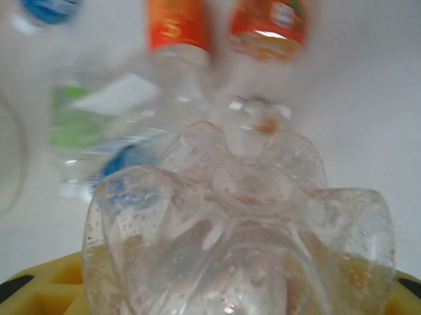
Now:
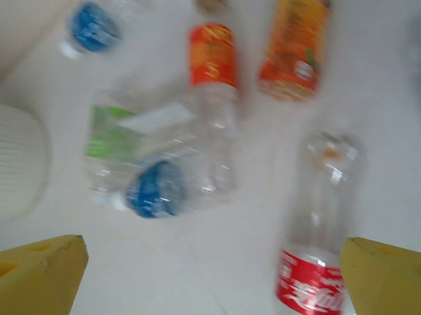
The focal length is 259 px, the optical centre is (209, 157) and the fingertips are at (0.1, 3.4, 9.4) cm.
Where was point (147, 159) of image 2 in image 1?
[113, 145]
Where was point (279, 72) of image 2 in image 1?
[250, 21]
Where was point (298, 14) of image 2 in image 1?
out of view
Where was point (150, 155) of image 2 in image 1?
[115, 139]
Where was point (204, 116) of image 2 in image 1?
[168, 87]
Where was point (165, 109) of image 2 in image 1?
[120, 83]
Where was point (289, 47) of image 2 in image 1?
out of view
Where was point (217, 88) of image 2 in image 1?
[179, 51]
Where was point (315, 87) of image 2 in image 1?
[303, 40]
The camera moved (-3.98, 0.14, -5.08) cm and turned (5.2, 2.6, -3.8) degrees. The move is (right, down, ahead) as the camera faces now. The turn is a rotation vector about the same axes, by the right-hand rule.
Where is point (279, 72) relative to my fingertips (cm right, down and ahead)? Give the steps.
Match in image 1: (250, 21)
Lens distortion: small
With the camera's turn undone = (250, 21) rotated by (-5.2, -2.6, 3.8) degrees = (244, 53)
Shift in x = 244 - 279 = -35 px
Pixels from centre = 244 - 209 = 35 px
Depth = (focal length · move right - pixels from centre · move ahead) / shift = (259 · (-3.98) - 35 · (-5.08)) / (-35) = (-1030.82 - (-177.8)) / (-35) = -853.02 / (-35) = 24.4 cm
Right of the camera = (x - centre x) · depth / focal length = (279 - 209) · 24.4 / 259 = 6.6 cm
Down from the camera = (y - centre y) · depth / focal length = (72 - 157) · 24.4 / 259 = -8.0 cm
Offset = (right, down, depth) - fingertips = (6.6, -8.0, 24.4) - (0.1, 3.4, 9.4) = (6.5, -11.4, 15.0) cm
If I closed now, would that point be between the fingertips? no
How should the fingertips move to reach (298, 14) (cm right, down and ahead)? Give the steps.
Match in image 1: out of view, so can't triangulate
Estimated depth ≈ 25.1 cm
Right of the camera ≈ 8.7 cm
Down from the camera ≈ -14.0 cm
Offset = (right, down, depth) - fingertips = (8.7, -14.0, 25.1) - (0.1, 3.4, 9.4) = (8.6, -17.4, 15.7) cm
If I closed now, would that point be between the fingertips? no
